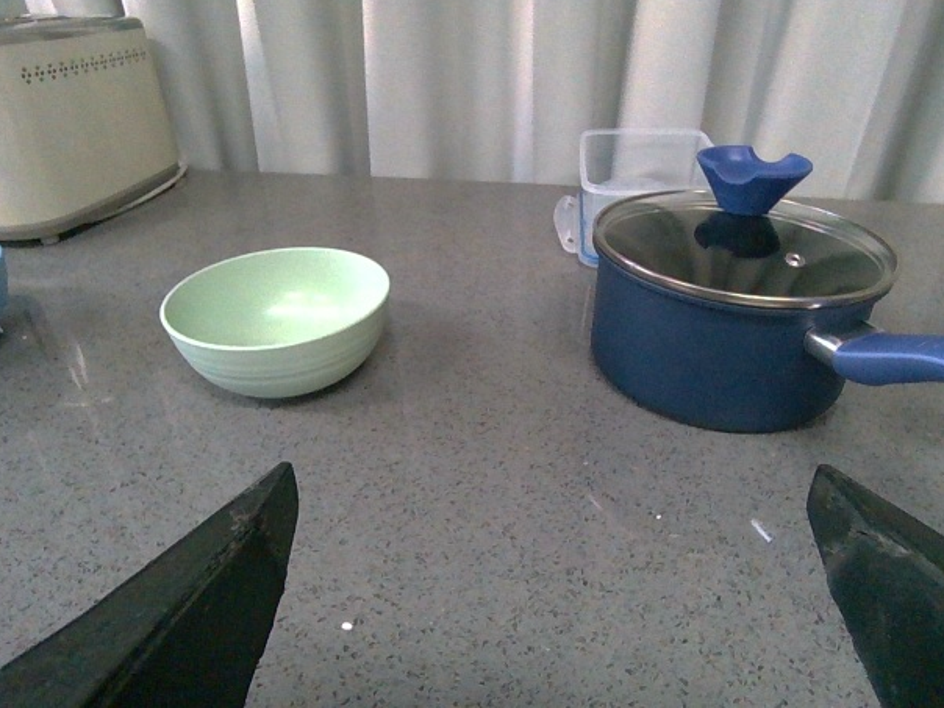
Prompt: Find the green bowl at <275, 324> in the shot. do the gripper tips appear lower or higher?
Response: In the shot, the gripper tips appear lower than the green bowl at <275, 324>.

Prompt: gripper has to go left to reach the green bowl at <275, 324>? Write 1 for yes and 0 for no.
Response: 1

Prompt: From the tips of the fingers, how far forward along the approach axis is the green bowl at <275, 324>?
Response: The green bowl at <275, 324>: 30.9 centimeters.

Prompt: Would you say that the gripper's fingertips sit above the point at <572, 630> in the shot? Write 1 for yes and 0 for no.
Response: 1.

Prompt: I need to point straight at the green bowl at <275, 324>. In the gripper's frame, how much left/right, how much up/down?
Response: The gripper should go 16.0 centimeters left and 14.0 centimeters down.

